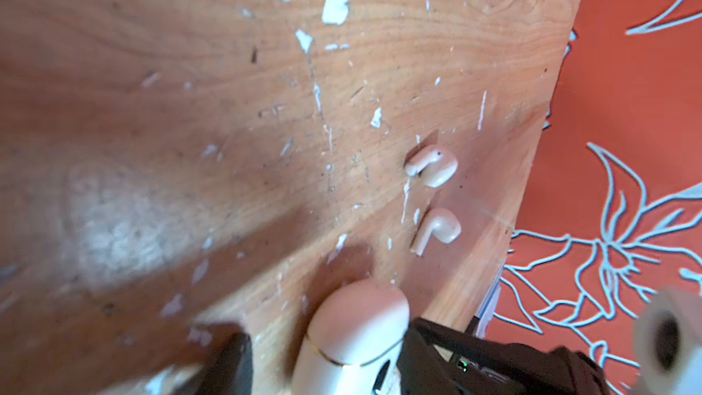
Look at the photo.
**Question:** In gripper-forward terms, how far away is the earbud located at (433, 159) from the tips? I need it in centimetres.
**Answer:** approx. 7.7 cm

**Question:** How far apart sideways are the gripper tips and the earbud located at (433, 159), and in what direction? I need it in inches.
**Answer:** right: 2.0 in

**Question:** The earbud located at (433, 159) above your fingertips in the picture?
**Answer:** yes

